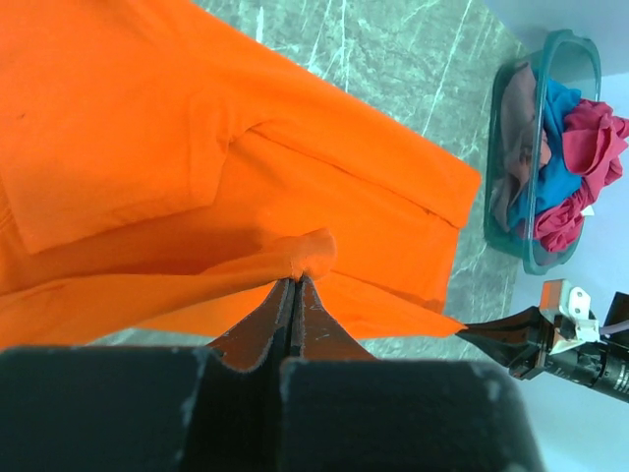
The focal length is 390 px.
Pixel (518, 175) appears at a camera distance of 57 centimetres.
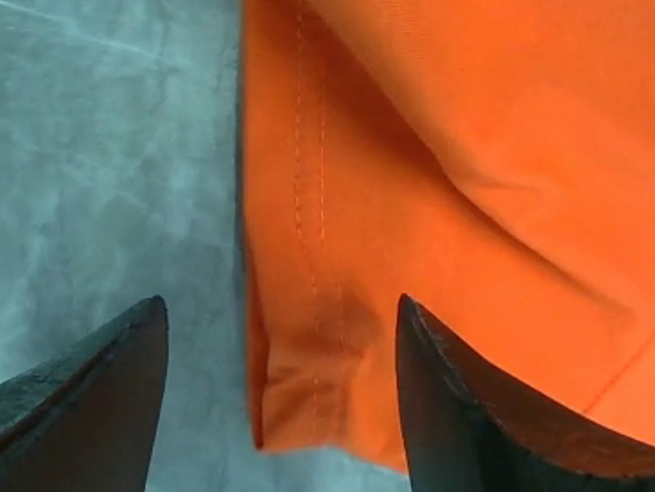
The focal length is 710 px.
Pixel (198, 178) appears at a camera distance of 16 centimetres.
